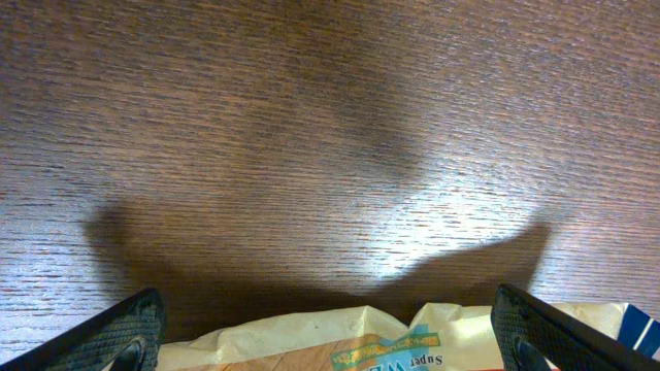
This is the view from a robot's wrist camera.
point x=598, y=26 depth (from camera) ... 9.6 cm.
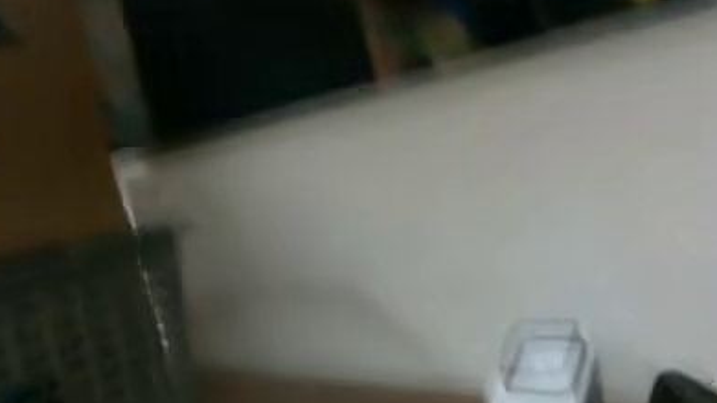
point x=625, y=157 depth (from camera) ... 59.3 cm.
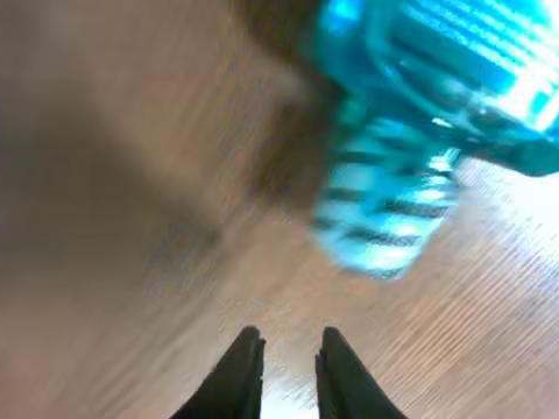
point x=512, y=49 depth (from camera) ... 7.5 cm.
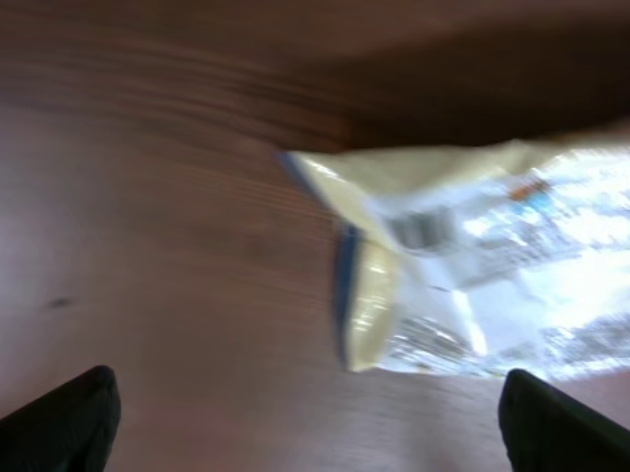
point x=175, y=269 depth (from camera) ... 21.8 cm.
